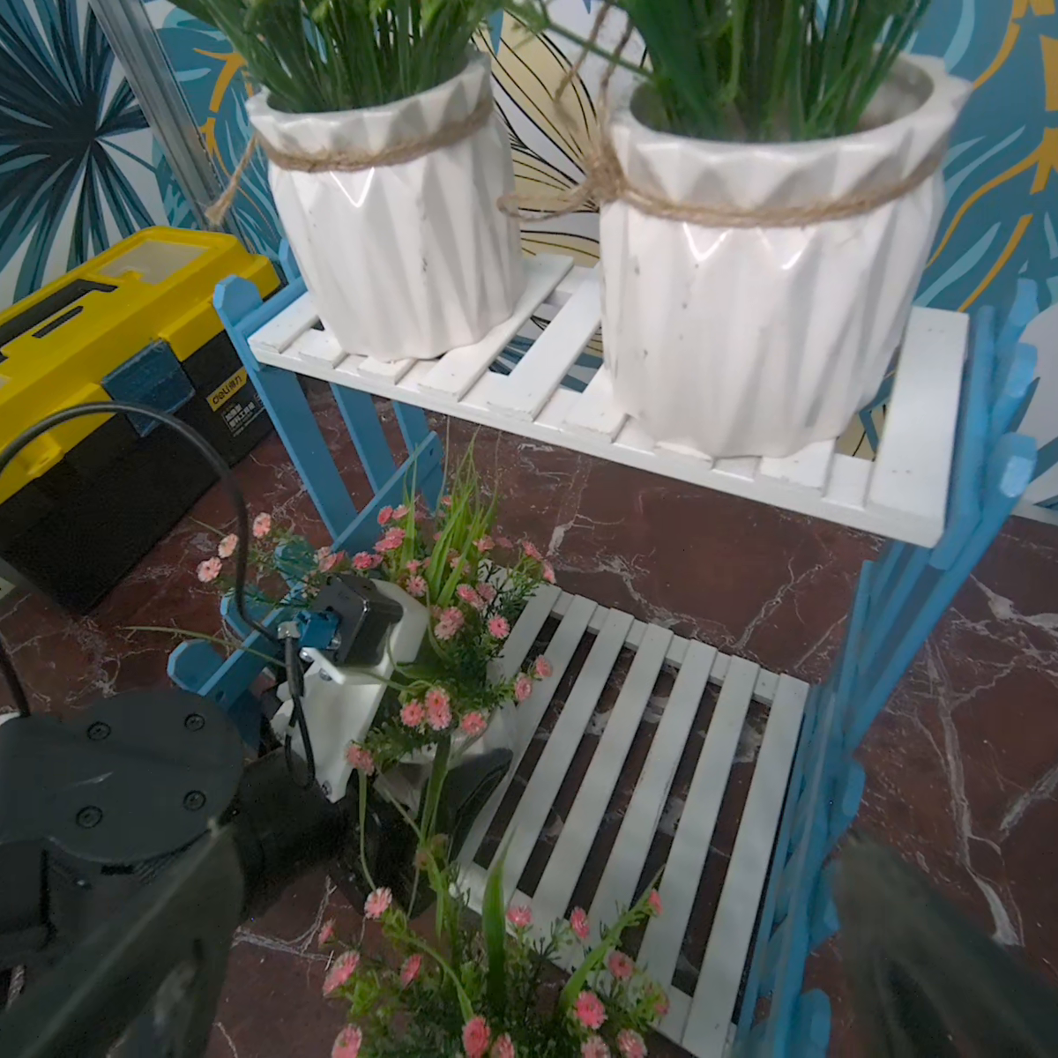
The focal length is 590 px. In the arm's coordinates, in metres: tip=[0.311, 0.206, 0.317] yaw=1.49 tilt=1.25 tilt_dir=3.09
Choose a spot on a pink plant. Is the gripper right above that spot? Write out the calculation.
Pink plant: pixel (590, 1011)
Spot straight below the gripper: (581, 1027)
Gap right in the image ≈ 0.004 m
Gap up in the image ≈ 0.004 m
Image right, in the arm's axes = (cos(yaw), sin(yaw)) = (cos(1.49), sin(1.49)) = (0.081, 0.997)
Image up, in the arm's axes = (-sin(yaw), cos(yaw)) = (-0.997, 0.081)
Move = gap right × image right + gap up × image up = 0.004 × (0.081, 0.997) + 0.004 × (-0.997, 0.081) = (-0.004, 0.004) m
Goal = tip + move = (0.311, 0.206) + (-0.004, 0.004) = (0.307, 0.210) m
Distance to move = √((-0.004)² + 0.004²) = 0.006 m
Lined up (within 0.02 m)? 0.006 < 0.02, so yes
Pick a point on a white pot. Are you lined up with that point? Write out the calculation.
White pot: pixel (408, 251)
Spot straight below the gripper: (581, 1027)
Gap right in the image ≈ -0.042 m
Gap up in the image ≈ 0.175 m
Image right, in the arm's axes = (cos(yaw), sin(yaw)) = (cos(1.49), sin(1.49)) = (0.081, 0.997)
Image up, in the arm's axes = (-sin(yaw), cos(yaw)) = (-0.997, 0.081)
Move = gap right × image right + gap up × image up = -0.042 × (0.081, 0.997) + 0.175 × (-0.997, 0.081) = (-0.178, -0.028) m
Goal = tip + move = (0.311, 0.206) + (-0.178, -0.028) = (0.133, 0.178) m
Distance to move = √((-0.178)² + (-0.028)²) = 0.180 m
Lined up (within 0.02 m)? 0.180 ≥ 0.02, so no
